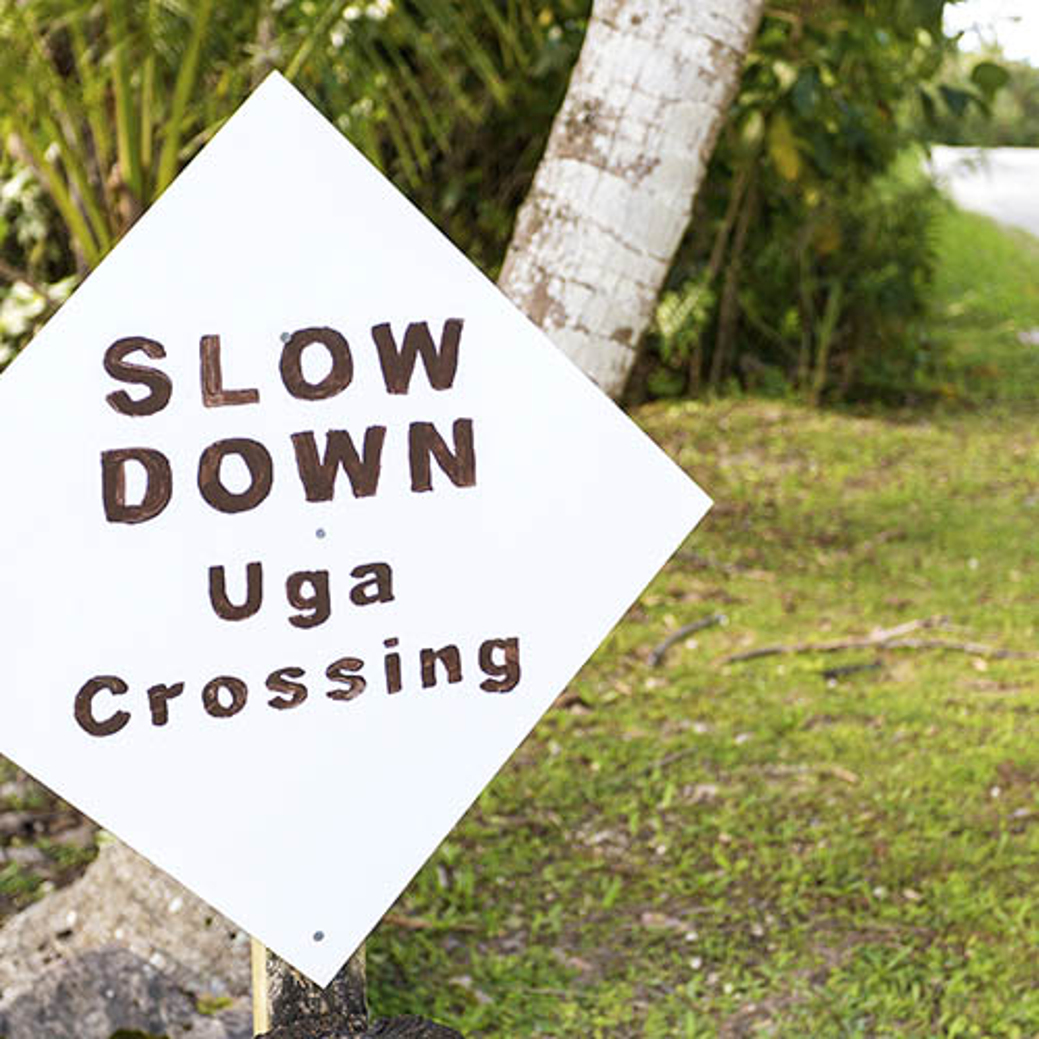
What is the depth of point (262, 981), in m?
1.74
